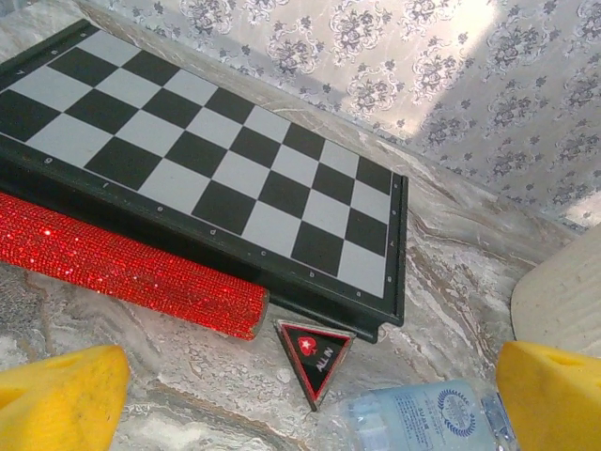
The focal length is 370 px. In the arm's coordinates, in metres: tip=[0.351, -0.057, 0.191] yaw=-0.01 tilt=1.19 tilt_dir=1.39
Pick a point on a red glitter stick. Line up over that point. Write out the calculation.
Red glitter stick: pixel (122, 268)
Going straight down, the gripper lands at: (203, 450)
Offset right in the image ≈ -0.068 m
Offset up in the image ≈ 0.092 m
Image right, in the arm's axes = (cos(yaw), sin(yaw)) = (cos(-0.01), sin(-0.01)) = (1.000, -0.010)
Image up, in the arm's axes = (-sin(yaw), cos(yaw)) = (0.010, 1.000)
Move = offset right × image right + offset up × image up = -0.068 × (1.000, -0.010) + 0.092 × (0.010, 1.000) = (-0.067, 0.093) m
New position = tip + move = (0.351, -0.057) + (-0.067, 0.093) = (0.284, 0.036) m
Length of the move = √((-0.067)² + 0.093²) = 0.115 m
Already lined up (within 0.02 m)? 0.115 ≥ 0.02, so no
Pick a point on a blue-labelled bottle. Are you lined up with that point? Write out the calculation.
Blue-labelled bottle: pixel (441, 418)
Going straight down, the gripper lands at: (203, 450)
Offset right in the image ≈ 0.140 m
Offset up in the image ≈ 0.024 m
Image right, in the arm's axes = (cos(yaw), sin(yaw)) = (cos(-0.01), sin(-0.01)) = (1.000, -0.010)
Image up, in the arm's axes = (-sin(yaw), cos(yaw)) = (0.010, 1.000)
Move = offset right × image right + offset up × image up = 0.140 × (1.000, -0.010) + 0.024 × (0.010, 1.000) = (0.140, 0.023) m
New position = tip + move = (0.351, -0.057) + (0.140, 0.023) = (0.491, -0.034) m
Length of the move = √(0.140² + 0.023²) = 0.142 m
Lined up (within 0.02 m)? 0.142 ≥ 0.02, so no
